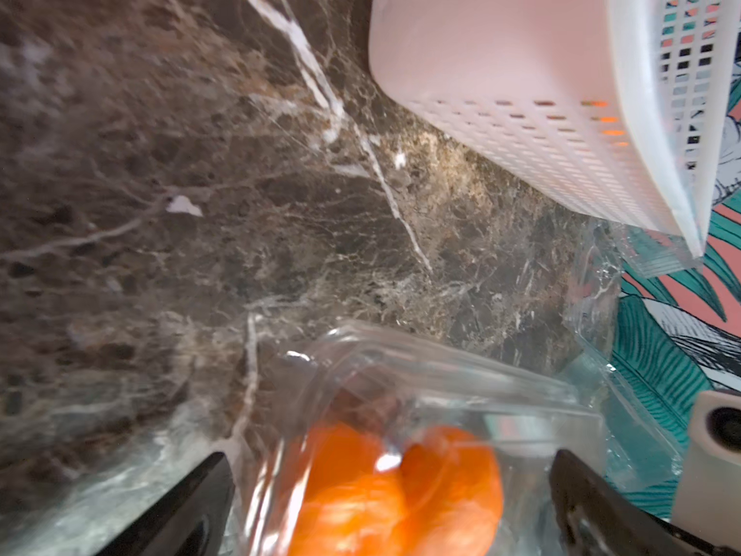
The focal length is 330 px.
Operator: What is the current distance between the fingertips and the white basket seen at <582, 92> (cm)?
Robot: approximately 11 cm
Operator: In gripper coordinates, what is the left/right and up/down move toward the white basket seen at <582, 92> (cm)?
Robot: right 5 cm; up 9 cm
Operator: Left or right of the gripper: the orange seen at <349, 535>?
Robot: left
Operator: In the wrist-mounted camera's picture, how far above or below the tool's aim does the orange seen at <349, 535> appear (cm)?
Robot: down 3 cm
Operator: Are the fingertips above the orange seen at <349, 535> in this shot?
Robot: yes
